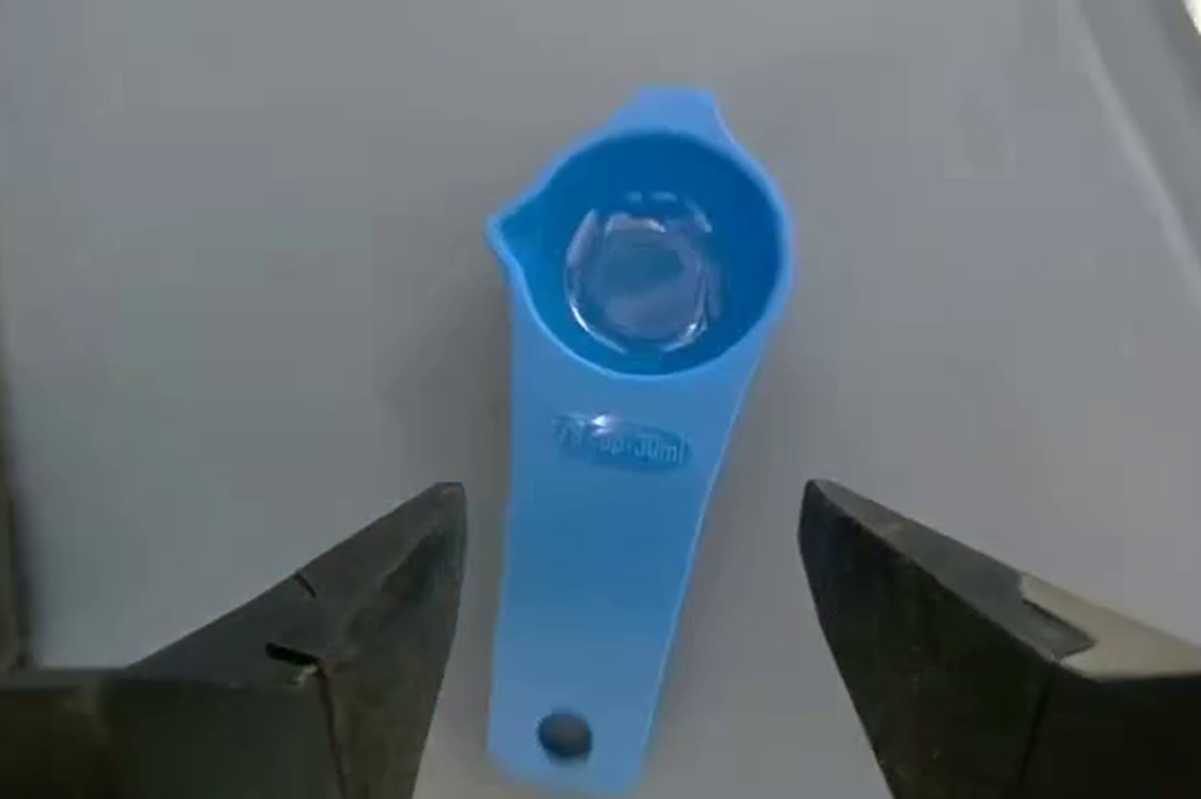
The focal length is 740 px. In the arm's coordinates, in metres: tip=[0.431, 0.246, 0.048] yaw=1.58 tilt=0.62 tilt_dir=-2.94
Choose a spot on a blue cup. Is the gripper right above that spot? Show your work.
Blue cup: pixel (639, 313)
Where the gripper would land: (660, 539)
Gap right in the picture ≈ -0.003 m
Gap up in the picture ≈ 0.042 m
Picture right, in the arm's axes = (cos(yaw), sin(yaw)) = (cos(1.58), sin(1.58)) = (-0.009, 1.000)
Picture up, in the arm's axes = (-sin(yaw), cos(yaw)) = (-1.000, -0.009)
Move = gap right × picture right + gap up × picture up = -0.003 × (-0.009, 1.000) + 0.042 × (-1.000, -0.009) = (-0.042, -0.003) m
New position = tip + move = (0.431, 0.246) + (-0.042, -0.003) = (0.389, 0.243) m
Length of the move = √((-0.042)² + (-0.003)²) = 0.042 m
Lined up (within 0.02 m)? 0.042 ≥ 0.02, so no
